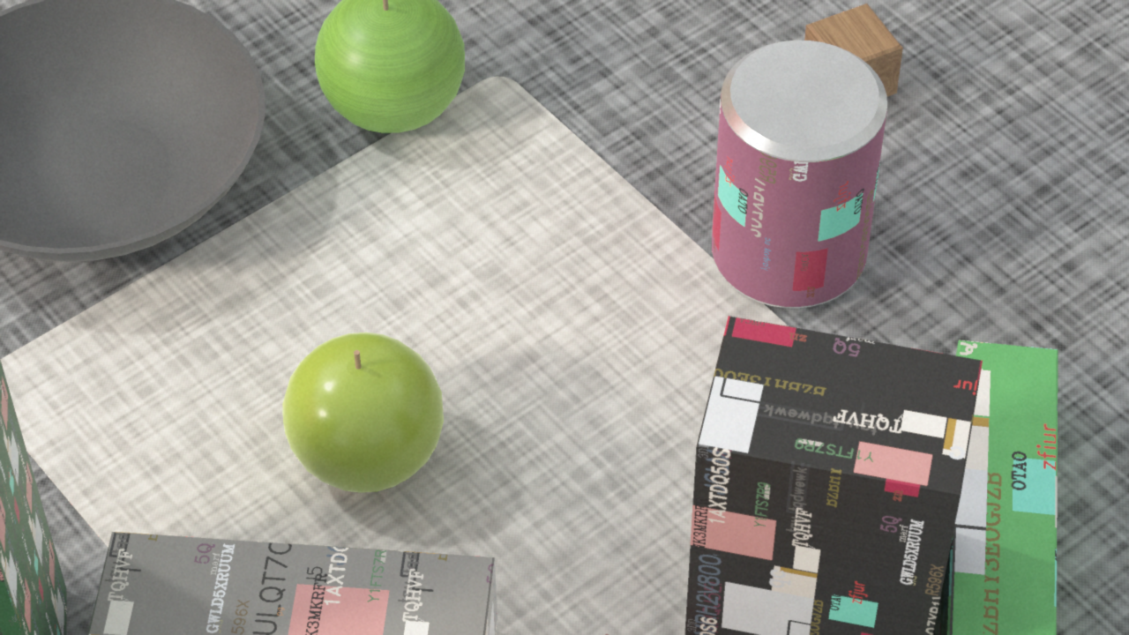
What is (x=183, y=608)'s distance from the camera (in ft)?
3.356

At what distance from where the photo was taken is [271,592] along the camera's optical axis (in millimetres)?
1028

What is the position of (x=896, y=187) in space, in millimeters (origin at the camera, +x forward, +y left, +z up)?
(1242, -162, 63)

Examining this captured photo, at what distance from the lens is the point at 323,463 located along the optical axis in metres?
1.092

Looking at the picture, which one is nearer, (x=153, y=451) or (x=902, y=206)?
(x=153, y=451)

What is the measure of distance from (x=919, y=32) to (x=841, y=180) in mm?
213

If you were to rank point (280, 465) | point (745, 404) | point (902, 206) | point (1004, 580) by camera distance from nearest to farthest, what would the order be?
point (745, 404)
point (1004, 580)
point (280, 465)
point (902, 206)

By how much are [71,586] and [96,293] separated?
0.164 m

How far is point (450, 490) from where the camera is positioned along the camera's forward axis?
112.9 cm

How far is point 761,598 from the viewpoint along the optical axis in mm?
1025

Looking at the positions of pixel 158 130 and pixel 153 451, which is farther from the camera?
pixel 158 130

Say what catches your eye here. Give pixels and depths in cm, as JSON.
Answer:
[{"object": "can", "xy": [796, 172], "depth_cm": 111.5}, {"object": "box", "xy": [826, 484], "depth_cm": 95.5}]

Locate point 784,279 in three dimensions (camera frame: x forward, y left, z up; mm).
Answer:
(1172, -101, 18)

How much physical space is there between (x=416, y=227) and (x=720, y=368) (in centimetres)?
28.8

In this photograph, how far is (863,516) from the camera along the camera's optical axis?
96.5 cm

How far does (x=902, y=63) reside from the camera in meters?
1.294

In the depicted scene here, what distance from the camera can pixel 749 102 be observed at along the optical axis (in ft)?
3.691

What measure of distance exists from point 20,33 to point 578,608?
0.419m
